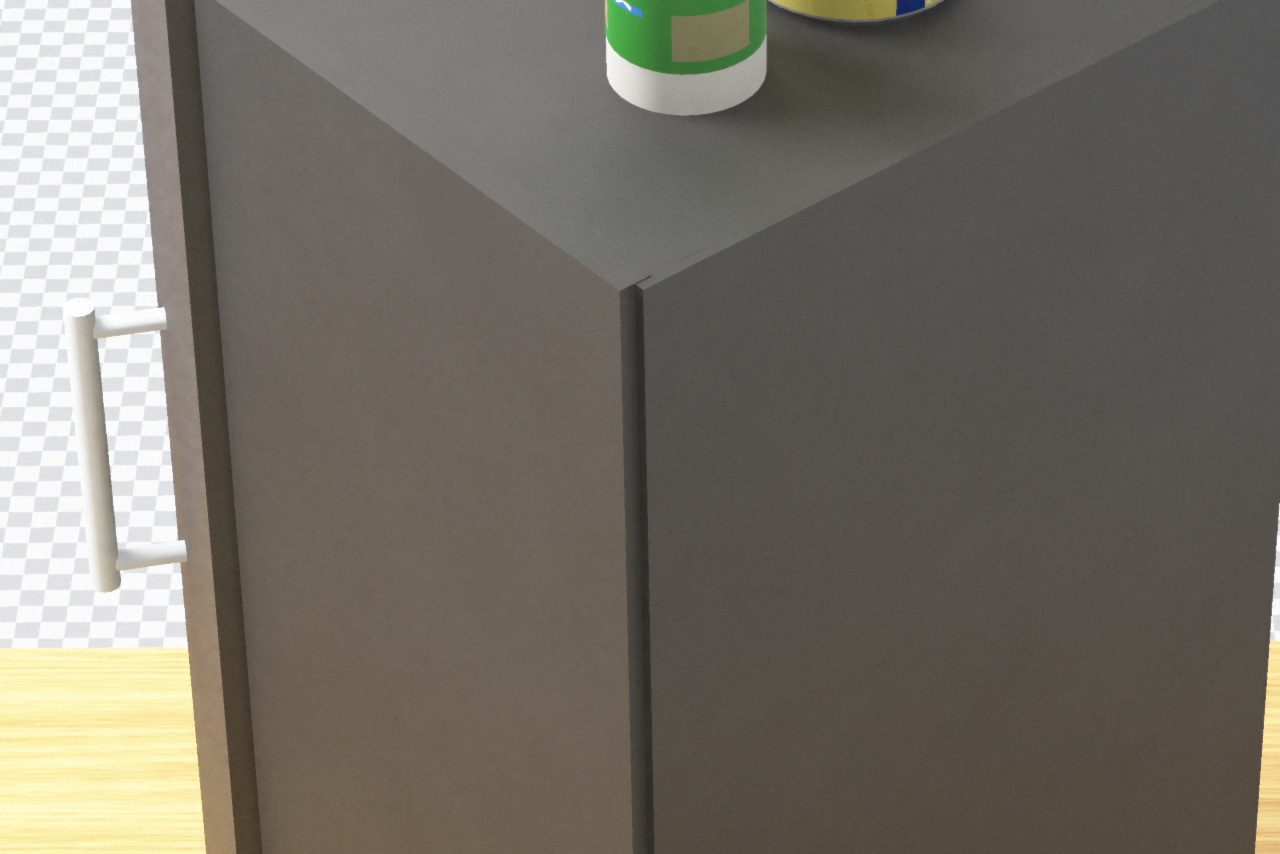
Relative to the camera, point column 205, row 793 sits at a depth of 7 ft.
The range from the camera to point column 189, row 644 is 7 ft.
From where the picture was taken, point column 593, row 134 is about 5 ft away.
Point column 1267, row 137 has a depth from the camera of 6 ft.
The picture puts point column 1132, row 411 at a depth of 6 ft.
